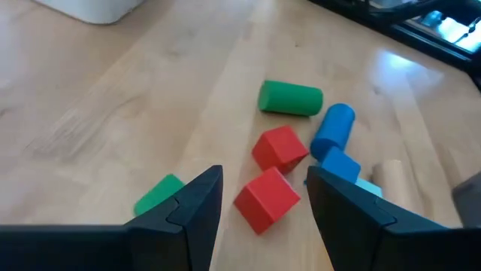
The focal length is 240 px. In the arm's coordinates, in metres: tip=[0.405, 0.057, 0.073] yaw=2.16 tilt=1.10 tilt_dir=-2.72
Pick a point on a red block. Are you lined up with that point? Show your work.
Red block: at (267, 196)
Where the gripper would land if lowered vertically: (222, 237)
Error right in the image ≈ 0.021 m
Error up in the image ≈ 0.019 m
Image right, in the arm's axes = (cos(yaw), sin(yaw)) = (cos(2.16), sin(2.16)) = (-0.556, 0.831)
Image up, in the arm's axes = (-sin(yaw), cos(yaw)) = (-0.831, -0.556)
Move = error right · image right + error up · image up = 0.021 · (-0.556, 0.831) + 0.019 · (-0.831, -0.556) = (-0.027, 0.007) m
Target = tip + move = (0.405, 0.057) + (-0.027, 0.007) = (0.378, 0.064) m
Length of the move = √((-0.027)² + 0.007²) = 0.028 m
Lined up (within 0.02 m)? 0.028 ≥ 0.02, so no
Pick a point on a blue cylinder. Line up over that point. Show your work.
Blue cylinder: at (331, 136)
Where the gripper would land if lowered vertically: (222, 237)
Error right in the image ≈ 0.086 m
Error up in the image ≈ 0.087 m
Image right, in the arm's axes = (cos(yaw), sin(yaw)) = (cos(2.16), sin(2.16)) = (-0.556, 0.831)
Image up, in the arm's axes = (-sin(yaw), cos(yaw)) = (-0.831, -0.556)
Move = error right · image right + error up · image up = 0.086 · (-0.556, 0.831) + 0.087 · (-0.831, -0.556) = (-0.120, 0.023) m
Target = tip + move = (0.405, 0.057) + (-0.120, 0.023) = (0.285, 0.080) m
Length of the move = √((-0.120)² + 0.023²) = 0.122 m
Lined up to begin with (within 0.02 m)? 0.122 ≥ 0.02, so no
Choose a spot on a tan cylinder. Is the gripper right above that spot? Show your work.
Tan cylinder: at (389, 178)
Where the gripper would land if lowered vertically: (222, 237)
Error right in the image ≈ 0.143 m
Error up in the image ≈ 0.059 m
Image right, in the arm's axes = (cos(yaw), sin(yaw)) = (cos(2.16), sin(2.16)) = (-0.556, 0.831)
Image up, in the arm's axes = (-sin(yaw), cos(yaw)) = (-0.831, -0.556)
Move = error right · image right + error up · image up = 0.143 · (-0.556, 0.831) + 0.059 · (-0.831, -0.556) = (-0.129, 0.086) m
Target = tip + move = (0.405, 0.057) + (-0.129, 0.086) = (0.276, 0.143) m
Length of the move = √((-0.129)² + 0.086²) = 0.155 m
Lined up (within 0.02 m)? 0.155 ≥ 0.02, so no
